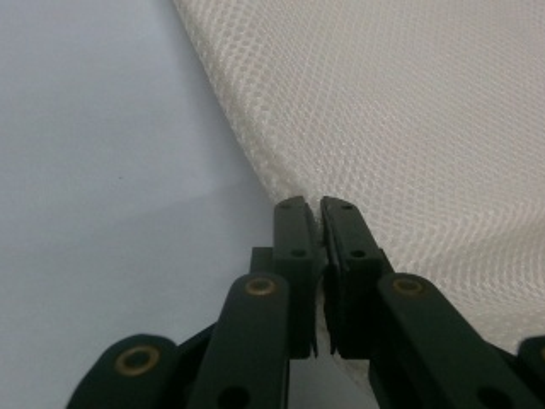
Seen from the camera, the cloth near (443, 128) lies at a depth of 0.157 m.
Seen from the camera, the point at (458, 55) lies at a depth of 0.177 m.
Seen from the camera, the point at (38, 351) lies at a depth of 0.106 m.
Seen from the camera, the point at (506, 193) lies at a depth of 0.146 m.
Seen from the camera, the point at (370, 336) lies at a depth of 0.077 m.
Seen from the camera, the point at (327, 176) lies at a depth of 0.128 m.
